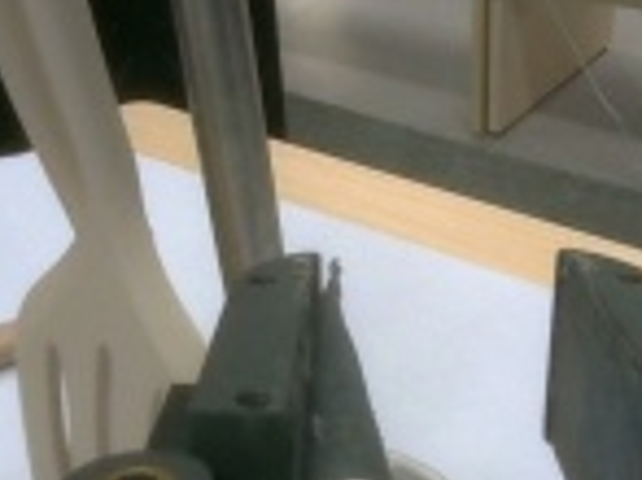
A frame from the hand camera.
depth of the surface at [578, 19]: 205.9 centimeters
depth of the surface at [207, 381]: 8.1 centimeters
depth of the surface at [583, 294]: 10.0 centimeters
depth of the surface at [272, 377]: 8.1 centimeters
